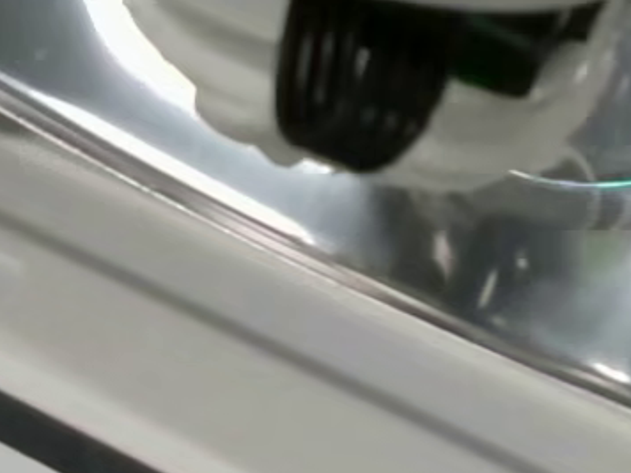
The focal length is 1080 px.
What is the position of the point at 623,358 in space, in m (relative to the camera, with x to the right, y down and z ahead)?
(0.041, 0.016, 0.143)

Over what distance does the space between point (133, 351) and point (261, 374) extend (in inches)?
0.71

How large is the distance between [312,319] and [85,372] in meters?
0.03

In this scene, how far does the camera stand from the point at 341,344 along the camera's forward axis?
0.502 feet

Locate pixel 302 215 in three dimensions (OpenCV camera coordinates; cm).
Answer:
(-0.2, -0.3, 15.3)

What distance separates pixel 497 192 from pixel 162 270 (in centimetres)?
5.0

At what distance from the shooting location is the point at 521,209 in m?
0.15

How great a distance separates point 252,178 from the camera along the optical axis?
15.4 centimetres

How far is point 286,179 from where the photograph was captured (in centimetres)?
15.5

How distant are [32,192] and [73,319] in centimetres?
2.3

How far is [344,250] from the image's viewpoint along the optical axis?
0.15m

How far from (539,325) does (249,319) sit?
41 millimetres

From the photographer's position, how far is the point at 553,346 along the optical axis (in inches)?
5.68

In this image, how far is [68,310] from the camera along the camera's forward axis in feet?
0.51

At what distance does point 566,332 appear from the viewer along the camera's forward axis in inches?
5.72

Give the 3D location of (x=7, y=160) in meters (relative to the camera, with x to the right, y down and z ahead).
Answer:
(-0.047, -0.012, 0.168)

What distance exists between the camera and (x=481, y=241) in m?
0.15

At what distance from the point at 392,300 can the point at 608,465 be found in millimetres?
36
